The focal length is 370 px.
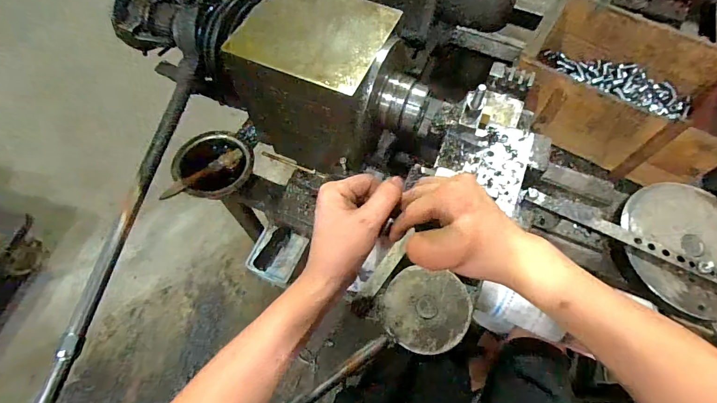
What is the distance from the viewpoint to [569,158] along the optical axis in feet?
2.267

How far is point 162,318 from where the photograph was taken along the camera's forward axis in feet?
4.247

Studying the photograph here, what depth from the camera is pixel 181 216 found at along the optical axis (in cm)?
153.4

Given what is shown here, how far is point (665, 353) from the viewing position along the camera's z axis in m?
0.247

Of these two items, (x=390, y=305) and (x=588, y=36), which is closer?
(x=390, y=305)

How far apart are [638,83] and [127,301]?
1551 millimetres

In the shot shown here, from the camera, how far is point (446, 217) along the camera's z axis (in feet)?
0.892

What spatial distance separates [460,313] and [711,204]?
411mm

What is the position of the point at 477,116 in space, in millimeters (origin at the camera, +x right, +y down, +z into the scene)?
(154, -109, 463)

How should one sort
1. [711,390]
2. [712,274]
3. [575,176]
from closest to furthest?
[711,390] < [712,274] < [575,176]

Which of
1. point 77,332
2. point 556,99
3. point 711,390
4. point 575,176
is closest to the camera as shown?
point 711,390

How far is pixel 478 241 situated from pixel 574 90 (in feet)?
1.599

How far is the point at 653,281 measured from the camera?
454 mm

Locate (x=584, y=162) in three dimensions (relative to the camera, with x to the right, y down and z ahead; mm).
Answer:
(439, -75, 685)

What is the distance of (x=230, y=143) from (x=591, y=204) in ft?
2.009

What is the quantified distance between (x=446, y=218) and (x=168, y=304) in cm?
130.6

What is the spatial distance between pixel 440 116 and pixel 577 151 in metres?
0.310

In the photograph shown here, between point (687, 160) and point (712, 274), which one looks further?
point (687, 160)

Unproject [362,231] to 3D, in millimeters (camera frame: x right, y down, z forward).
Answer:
(4, 24, 295)

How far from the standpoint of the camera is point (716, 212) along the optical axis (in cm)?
48.8

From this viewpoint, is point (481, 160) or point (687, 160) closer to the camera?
point (481, 160)

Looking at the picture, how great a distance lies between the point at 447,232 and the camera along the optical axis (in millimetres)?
273

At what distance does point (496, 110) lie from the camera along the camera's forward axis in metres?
0.559
